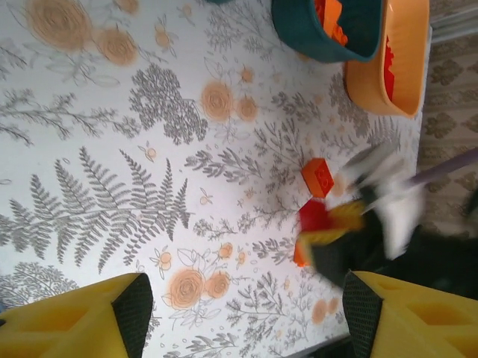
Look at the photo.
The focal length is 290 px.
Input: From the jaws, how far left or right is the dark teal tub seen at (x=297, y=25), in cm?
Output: 5.9 cm to the right or so.
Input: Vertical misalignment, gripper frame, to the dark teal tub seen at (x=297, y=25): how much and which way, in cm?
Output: That's 8.6 cm up, gripper frame.
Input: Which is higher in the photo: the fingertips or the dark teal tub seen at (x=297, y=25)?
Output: The dark teal tub seen at (x=297, y=25) is higher in the photo.
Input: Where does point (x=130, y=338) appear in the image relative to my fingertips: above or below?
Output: Point (x=130, y=338) appears below the fingertips in the image.
